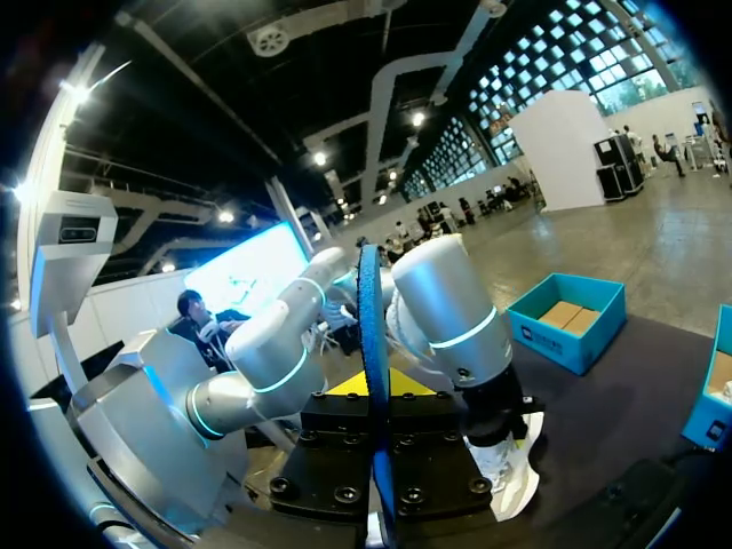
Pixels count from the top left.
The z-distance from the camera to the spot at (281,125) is 4.24 m.
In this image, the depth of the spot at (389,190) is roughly 6.96 m.
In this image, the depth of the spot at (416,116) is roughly 5.62 m.
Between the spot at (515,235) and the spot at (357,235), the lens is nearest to the spot at (515,235).
